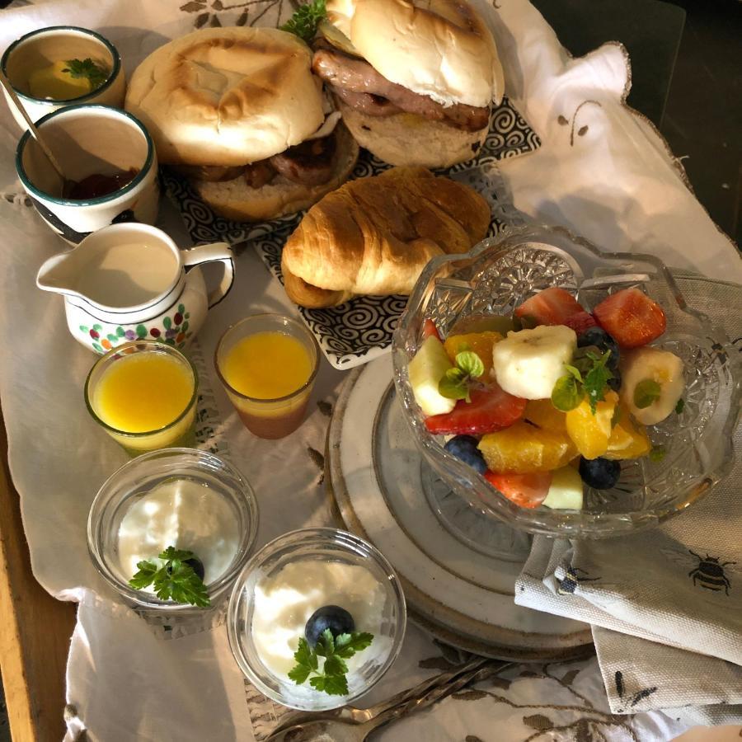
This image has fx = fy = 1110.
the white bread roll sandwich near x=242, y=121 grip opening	10.3 centimeters
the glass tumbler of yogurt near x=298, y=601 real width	8.0 centimeters
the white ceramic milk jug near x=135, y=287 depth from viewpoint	56.5 centimeters
